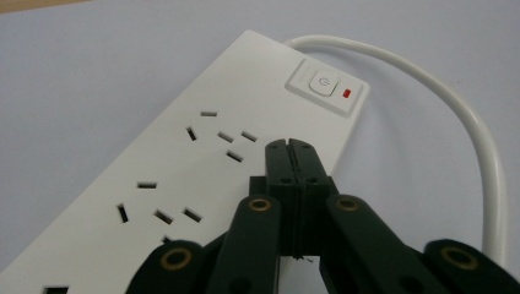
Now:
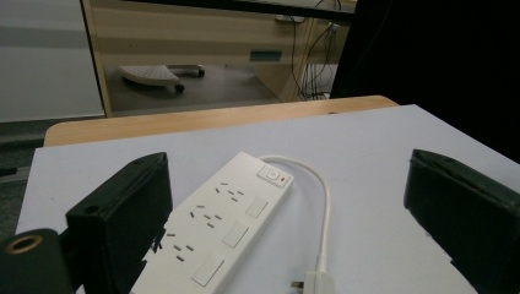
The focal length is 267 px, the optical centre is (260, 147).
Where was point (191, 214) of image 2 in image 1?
[122, 212]
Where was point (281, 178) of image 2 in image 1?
[343, 90]
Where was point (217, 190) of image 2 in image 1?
[192, 133]
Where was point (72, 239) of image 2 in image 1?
on the gripper
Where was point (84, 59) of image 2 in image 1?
out of view
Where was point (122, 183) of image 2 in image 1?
on the gripper
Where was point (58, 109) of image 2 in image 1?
out of view
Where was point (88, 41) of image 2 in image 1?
out of view
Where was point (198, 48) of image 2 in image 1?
out of view
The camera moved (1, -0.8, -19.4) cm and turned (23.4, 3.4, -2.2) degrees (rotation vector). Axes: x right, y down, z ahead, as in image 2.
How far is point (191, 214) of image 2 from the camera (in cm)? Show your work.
Same point in image 1: (122, 212)
Lens distortion: small
With the camera's turn undone = (122, 212) rotated by (-23.4, -3.4, 2.2) degrees = (62, 347)
Parallax in y = 347 - 214 = 133 px
Pixels from centre = 347 - 147 = 200 px
Depth = (focal length * move down - pixels from centre * move ahead) / parallax = (267 * (-0.8) - 200 * (-19.4)) / 133 = (-213.6 - (-3880)) / 133 = 3666.4 / 133 = 27.6 cm
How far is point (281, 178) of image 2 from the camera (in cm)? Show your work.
Same point in image 1: (343, 90)
Lens distortion: small
With the camera's turn undone = (343, 90) rotated by (-23.4, -3.4, 2.2) degrees = (326, 204)
Parallax in x = 326 - 281 = 45 px
Pixels from centre = 326 - 260 = 66 px
Depth = (focal length * move right - pixels from centre * move ahead) / parallax = (267 * 1 - 66 * (-19.4)) / 45 = (267 - (-1280.4)) / 45 = 1547.4 / 45 = 34.4 cm
